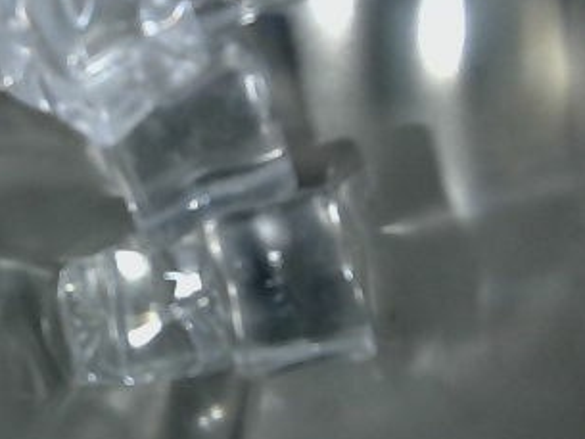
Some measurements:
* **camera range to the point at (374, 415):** 5.3 inches
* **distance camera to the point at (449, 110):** 6.2 inches
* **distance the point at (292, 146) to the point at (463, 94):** 1.2 inches
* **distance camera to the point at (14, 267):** 5.8 inches
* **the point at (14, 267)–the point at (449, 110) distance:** 3.1 inches
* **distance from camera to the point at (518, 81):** 5.9 inches
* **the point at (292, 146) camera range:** 6.0 inches
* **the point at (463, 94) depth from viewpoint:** 6.2 inches
